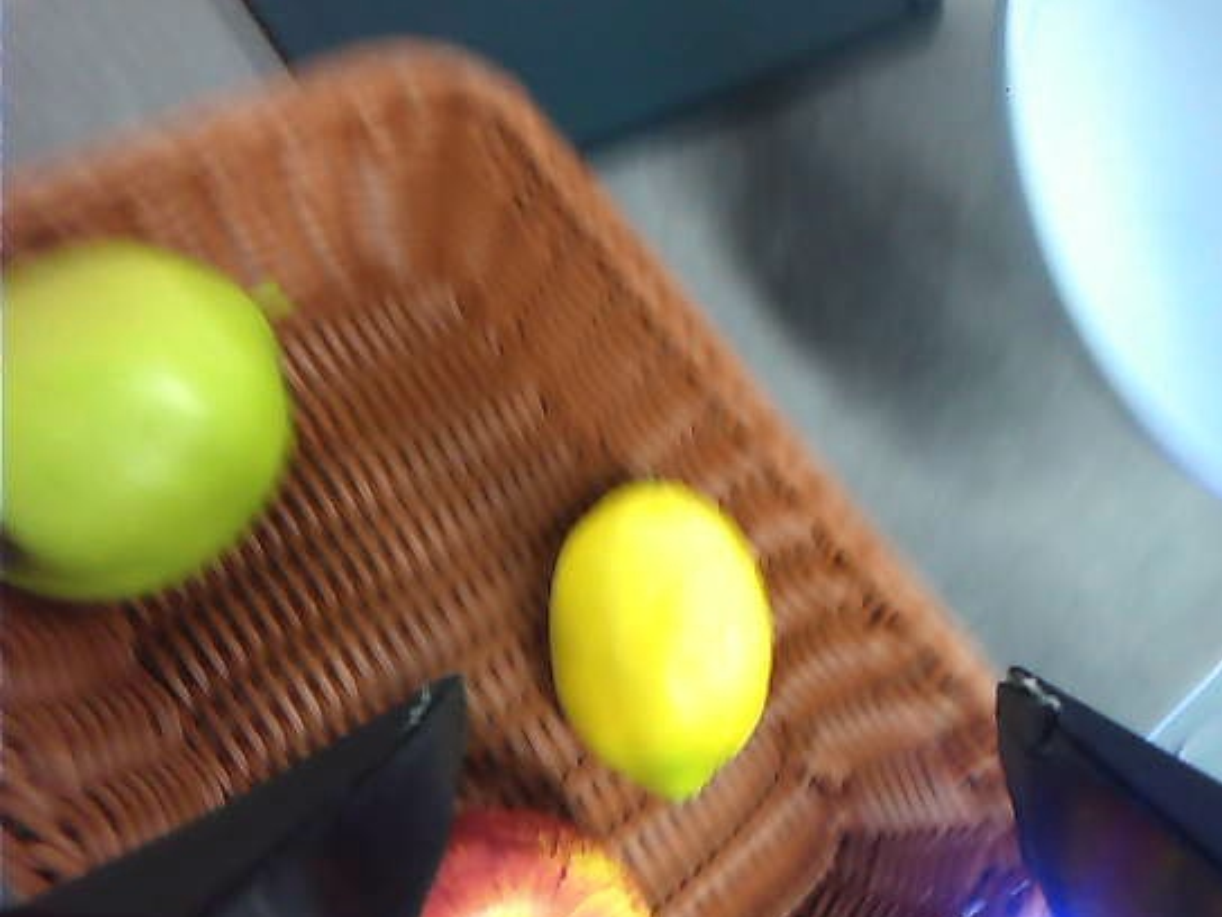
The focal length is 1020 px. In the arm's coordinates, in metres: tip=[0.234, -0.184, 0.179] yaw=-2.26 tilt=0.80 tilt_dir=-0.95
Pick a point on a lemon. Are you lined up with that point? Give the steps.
Lemon: pixel (663, 630)
Spot straight below the gripper: (583, 830)
Error right in the picture ~ 0.010 m
Error up in the picture ~ 0.040 m
Picture right, in the arm's axes = (cos(yaw), sin(yaw)) = (cos(-2.26), sin(-2.26)) = (-0.636, -0.772)
Picture up, in the arm's axes = (-sin(yaw), cos(yaw)) = (0.772, -0.636)
Move = error right * picture right + error up * picture up = 0.010 * (-0.636, -0.772) + 0.040 * (0.772, -0.636) = (0.025, -0.033) m
Goal = tip + move = (0.234, -0.184) + (0.025, -0.033) = (0.259, -0.217) m
Length of the move = sqrt(0.025**2 + (-0.033)**2) = 0.041 m
Lined up (within 0.02 m)? 0.041 >= 0.02, so no
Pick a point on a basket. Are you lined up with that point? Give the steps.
Basket: pixel (495, 407)
Spot straight below the gripper: (583, 830)
Error right in the picture ~ -0.034 m
Error up in the picture ~ 0.122 m
Picture right, in the arm's axes = (cos(yaw), sin(yaw)) = (cos(-2.26), sin(-2.26)) = (-0.636, -0.772)
Picture up, in the arm's axes = (-sin(yaw), cos(yaw)) = (0.772, -0.636)
Move = error right * picture right + error up * picture up = -0.034 * (-0.636, -0.772) + 0.122 * (0.772, -0.636) = (0.116, -0.051) m
Goal = tip + move = (0.234, -0.184) + (0.116, -0.051) = (0.350, -0.235) m
Length of the move = sqrt(0.116**2 + (-0.051)**2) = 0.127 m
Lined up (within 0.02 m)? 0.127 >= 0.02, so no
